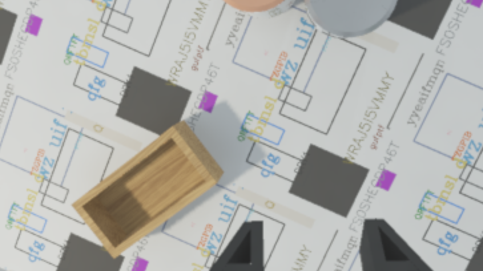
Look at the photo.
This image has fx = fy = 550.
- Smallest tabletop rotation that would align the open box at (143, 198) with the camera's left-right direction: 38 deg
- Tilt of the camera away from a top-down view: 12 deg
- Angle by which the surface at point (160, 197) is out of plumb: 90 deg
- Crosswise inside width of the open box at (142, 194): 2.1 inches
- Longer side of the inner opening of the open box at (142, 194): 4.6 inches
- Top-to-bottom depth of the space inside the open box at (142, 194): 1.5 inches
